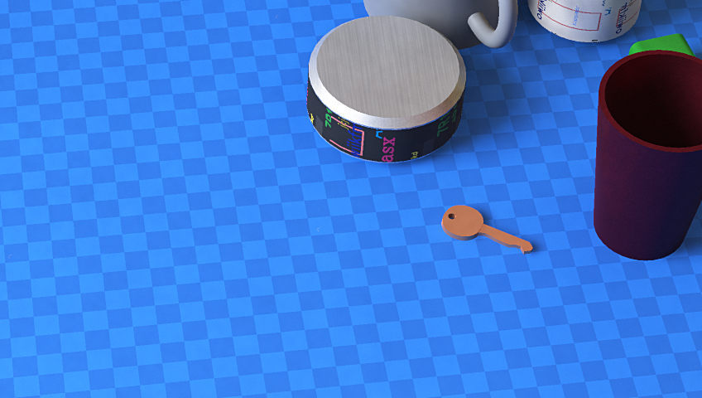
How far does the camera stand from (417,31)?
1.177 metres

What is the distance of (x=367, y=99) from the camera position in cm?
114.2

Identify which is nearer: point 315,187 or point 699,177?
point 699,177

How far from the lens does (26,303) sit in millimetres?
1085

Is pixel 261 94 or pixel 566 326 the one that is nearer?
pixel 566 326

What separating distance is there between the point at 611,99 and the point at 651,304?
0.107 m

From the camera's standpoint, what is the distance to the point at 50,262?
1.103 meters

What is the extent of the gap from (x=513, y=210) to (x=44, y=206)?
246 millimetres

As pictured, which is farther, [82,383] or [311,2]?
[311,2]

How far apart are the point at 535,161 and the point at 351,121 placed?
0.106m

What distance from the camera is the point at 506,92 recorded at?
1.200 metres

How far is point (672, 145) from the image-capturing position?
112.6cm

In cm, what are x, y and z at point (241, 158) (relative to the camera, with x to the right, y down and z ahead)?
(-5.9, -2.1, 115.7)

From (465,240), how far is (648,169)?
0.114 metres

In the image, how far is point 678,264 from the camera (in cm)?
112.4

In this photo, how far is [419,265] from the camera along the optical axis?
1.114 m

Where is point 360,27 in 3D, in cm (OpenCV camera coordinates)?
(0.5, -9.3, 117.7)
